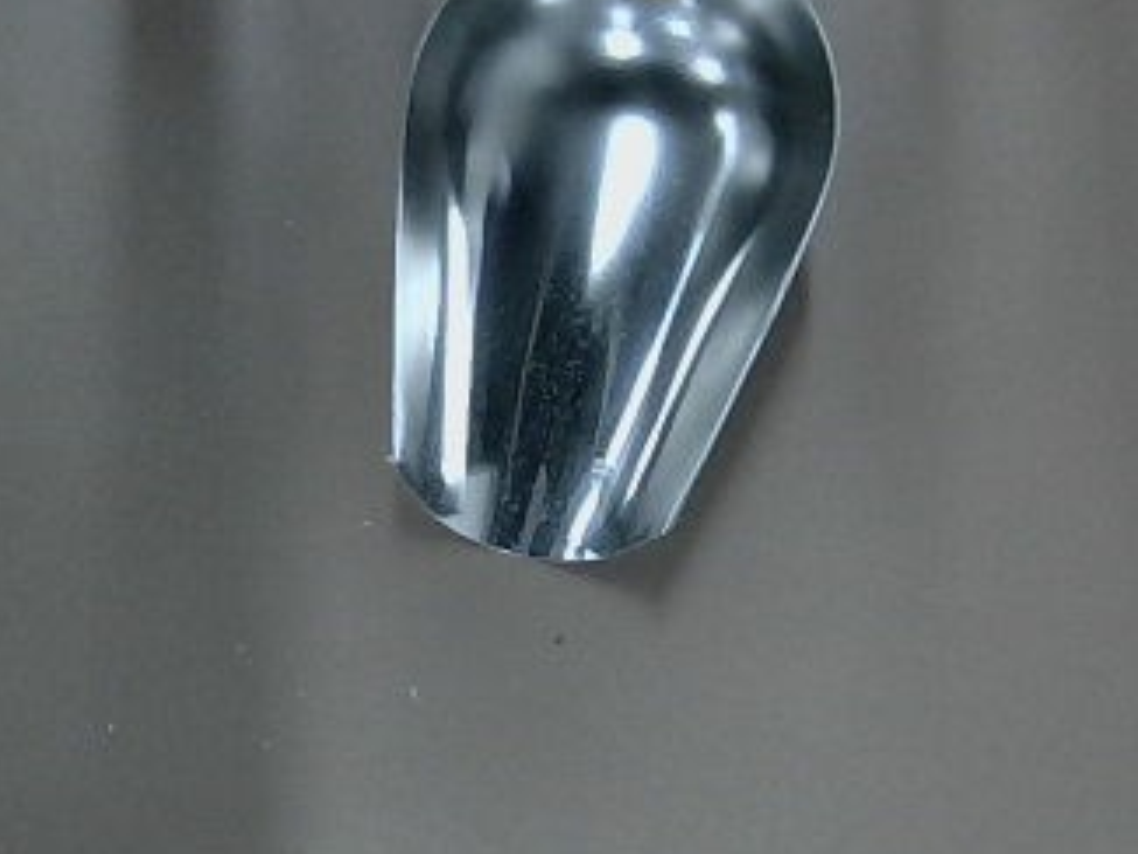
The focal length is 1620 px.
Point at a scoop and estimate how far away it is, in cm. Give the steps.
Location: (614, 236)
Edges: (402, 134), (832, 168)
Size in the image = √((832 − 402)² + (168 − 134)²) = 431 px
Actual size ≈ 9.7 cm
Distance from the camera = focal length × actual size / size in the image = 1620 × 9.7 / 431 = 36.5 cm
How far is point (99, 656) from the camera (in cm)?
40.1
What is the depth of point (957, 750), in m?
0.393
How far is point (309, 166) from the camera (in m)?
0.405
